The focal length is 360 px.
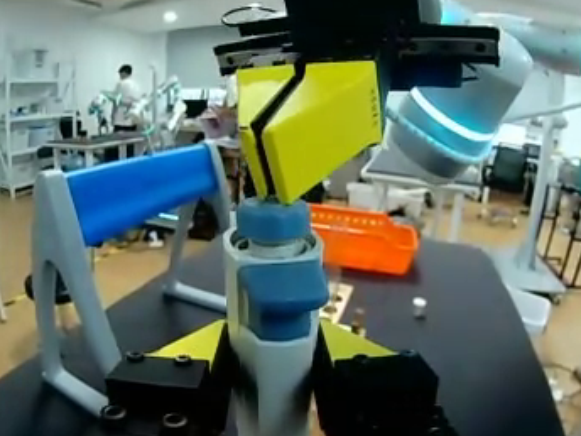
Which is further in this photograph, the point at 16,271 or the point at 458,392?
the point at 16,271

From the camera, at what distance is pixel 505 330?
1.715 feet

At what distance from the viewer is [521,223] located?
3.706 m

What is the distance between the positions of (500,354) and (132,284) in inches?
81.60

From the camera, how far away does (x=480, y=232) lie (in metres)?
3.367

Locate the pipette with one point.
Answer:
(272, 340)

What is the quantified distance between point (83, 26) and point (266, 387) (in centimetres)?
592.6

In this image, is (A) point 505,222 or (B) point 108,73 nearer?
(A) point 505,222

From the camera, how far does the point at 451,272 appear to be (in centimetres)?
75.0

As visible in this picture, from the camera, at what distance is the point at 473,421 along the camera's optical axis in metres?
0.343

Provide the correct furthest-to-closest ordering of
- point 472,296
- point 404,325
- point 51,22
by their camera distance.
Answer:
point 51,22
point 472,296
point 404,325

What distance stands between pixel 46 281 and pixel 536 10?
4.840m

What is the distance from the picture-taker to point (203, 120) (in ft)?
9.517

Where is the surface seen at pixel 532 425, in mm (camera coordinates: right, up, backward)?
(303, -264, -314)

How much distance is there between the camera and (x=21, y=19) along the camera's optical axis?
124.95 inches

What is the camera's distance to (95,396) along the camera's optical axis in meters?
0.331

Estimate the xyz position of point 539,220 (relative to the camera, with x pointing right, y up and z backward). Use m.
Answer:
(1.856, -0.062, -2.207)

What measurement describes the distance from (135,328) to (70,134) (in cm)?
513.7
